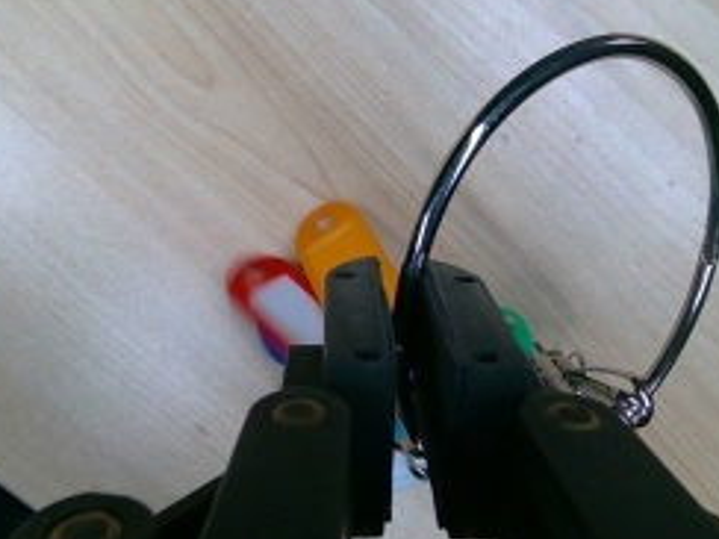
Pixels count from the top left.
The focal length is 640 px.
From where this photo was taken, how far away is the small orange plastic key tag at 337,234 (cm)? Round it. The photo places the small orange plastic key tag at 337,234 at a depth of 18 cm.
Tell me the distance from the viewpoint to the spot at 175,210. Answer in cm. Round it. Along the camera's viewing axis, the spot at 175,210 is 19 cm out.
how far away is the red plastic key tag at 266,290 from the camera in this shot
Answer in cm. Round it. In this image, the depth of the red plastic key tag at 266,290 is roughly 18 cm.
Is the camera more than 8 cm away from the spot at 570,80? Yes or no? Yes.
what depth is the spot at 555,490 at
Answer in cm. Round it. The z-distance from the camera to the spot at 555,490 is 6 cm.
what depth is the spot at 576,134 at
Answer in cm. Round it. The spot at 576,134 lies at roughly 20 cm from the camera.
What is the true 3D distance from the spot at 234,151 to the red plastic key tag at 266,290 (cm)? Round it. Measured in 3D, the distance from the spot at 234,151 to the red plastic key tag at 266,290 is 4 cm.
